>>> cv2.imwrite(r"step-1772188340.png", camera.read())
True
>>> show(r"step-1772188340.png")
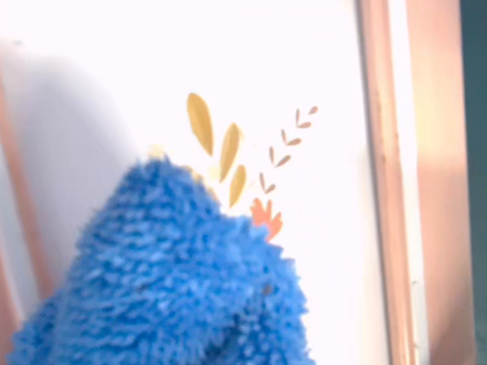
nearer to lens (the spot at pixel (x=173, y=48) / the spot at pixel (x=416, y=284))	The spot at pixel (x=173, y=48).
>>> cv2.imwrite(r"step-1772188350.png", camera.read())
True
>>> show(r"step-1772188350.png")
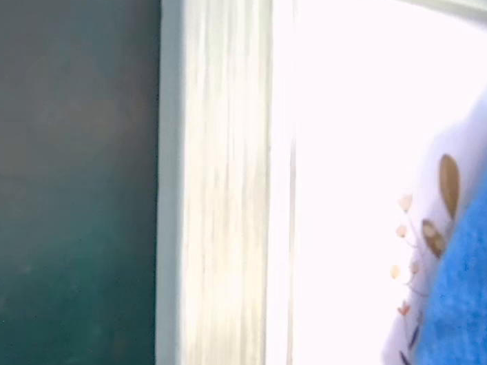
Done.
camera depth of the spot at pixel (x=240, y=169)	8.9 cm.
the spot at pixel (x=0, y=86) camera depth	8.7 cm.
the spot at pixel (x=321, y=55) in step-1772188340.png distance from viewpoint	13.1 cm.
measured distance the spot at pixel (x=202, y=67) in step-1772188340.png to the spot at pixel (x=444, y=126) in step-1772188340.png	7.7 cm.
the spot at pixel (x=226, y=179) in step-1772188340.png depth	11.6 cm.
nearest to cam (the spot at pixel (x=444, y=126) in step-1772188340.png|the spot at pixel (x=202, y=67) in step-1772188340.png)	The spot at pixel (x=202, y=67) in step-1772188340.png.
